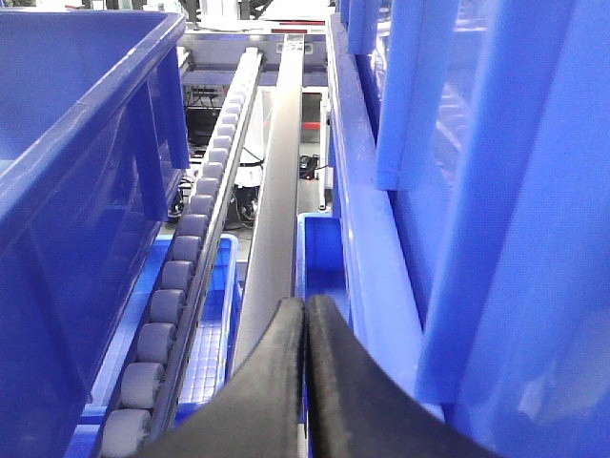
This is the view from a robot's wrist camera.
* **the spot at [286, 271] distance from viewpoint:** 381 mm.
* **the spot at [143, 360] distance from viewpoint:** 333 mm.
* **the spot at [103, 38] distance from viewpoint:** 473 mm.
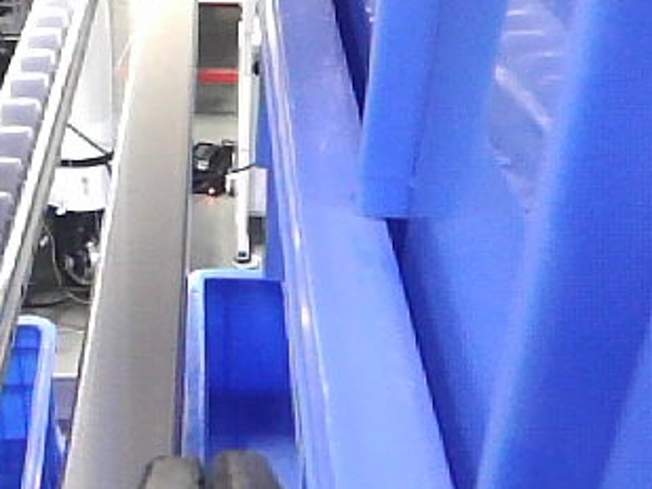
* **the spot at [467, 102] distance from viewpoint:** 191 mm.
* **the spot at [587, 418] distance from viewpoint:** 93 mm.
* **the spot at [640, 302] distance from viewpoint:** 87 mm.
